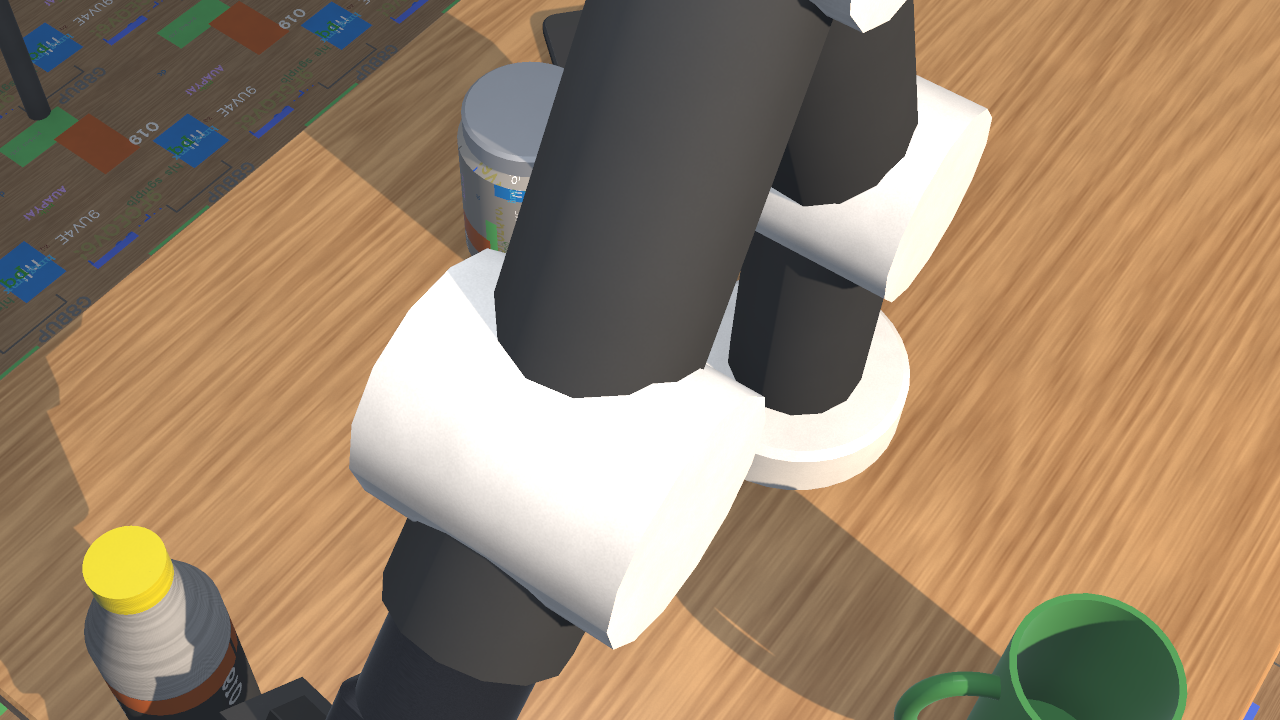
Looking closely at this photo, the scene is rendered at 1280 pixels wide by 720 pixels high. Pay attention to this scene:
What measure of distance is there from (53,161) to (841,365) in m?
1.40

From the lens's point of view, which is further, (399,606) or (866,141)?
(866,141)

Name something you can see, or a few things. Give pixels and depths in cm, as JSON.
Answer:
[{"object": "bottle", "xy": [161, 631], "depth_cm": 58.1}]

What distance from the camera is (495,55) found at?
95.0 cm

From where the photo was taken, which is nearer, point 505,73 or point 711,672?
point 711,672

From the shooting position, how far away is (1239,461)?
2.631 feet

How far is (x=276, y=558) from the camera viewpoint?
2.458ft

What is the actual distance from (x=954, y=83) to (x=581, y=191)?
22.54 inches

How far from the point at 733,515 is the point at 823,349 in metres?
0.10

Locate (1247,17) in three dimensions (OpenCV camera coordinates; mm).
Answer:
(390, -220, 996)

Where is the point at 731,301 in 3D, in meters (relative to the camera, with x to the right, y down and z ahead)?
(0.048, -0.030, 0.805)

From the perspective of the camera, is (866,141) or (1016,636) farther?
(1016,636)

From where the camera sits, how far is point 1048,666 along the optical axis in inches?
27.08

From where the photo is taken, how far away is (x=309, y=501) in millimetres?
768

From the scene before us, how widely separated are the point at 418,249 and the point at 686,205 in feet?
1.49

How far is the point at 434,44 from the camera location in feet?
3.13

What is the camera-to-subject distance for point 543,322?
44.5cm

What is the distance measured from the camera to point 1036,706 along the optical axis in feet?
2.35
